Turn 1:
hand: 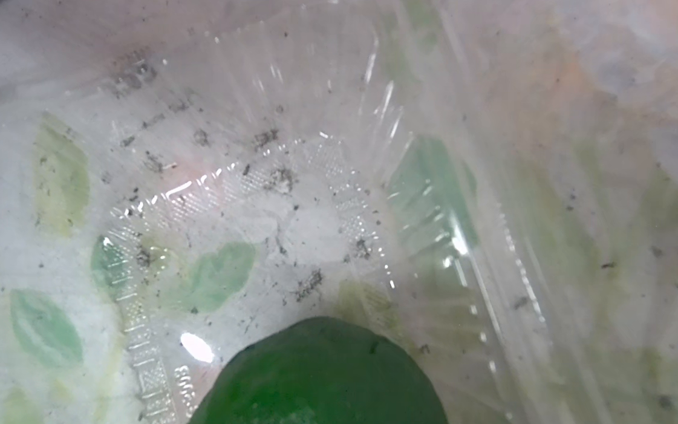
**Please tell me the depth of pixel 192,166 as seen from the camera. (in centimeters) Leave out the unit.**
14.8

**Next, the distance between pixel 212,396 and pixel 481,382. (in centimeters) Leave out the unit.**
8.9

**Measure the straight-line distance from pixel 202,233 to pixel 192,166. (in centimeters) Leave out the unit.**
2.3

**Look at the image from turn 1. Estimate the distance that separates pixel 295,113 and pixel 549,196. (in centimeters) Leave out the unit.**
9.2

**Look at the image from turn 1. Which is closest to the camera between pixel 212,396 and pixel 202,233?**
pixel 212,396

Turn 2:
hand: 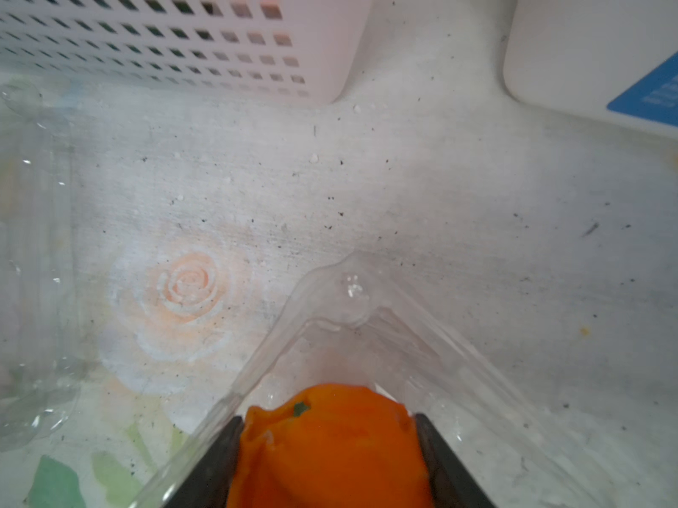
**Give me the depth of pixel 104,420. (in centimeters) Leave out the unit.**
14.9

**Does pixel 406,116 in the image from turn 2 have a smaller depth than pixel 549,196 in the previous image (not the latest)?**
no

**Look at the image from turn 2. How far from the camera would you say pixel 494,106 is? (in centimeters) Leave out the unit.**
17.4

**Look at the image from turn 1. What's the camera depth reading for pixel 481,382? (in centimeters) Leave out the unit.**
13.3

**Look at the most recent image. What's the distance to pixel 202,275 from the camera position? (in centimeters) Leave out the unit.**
16.1

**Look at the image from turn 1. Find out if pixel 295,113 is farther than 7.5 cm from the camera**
yes

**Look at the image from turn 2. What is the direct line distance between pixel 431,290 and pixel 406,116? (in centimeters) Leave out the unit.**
9.7

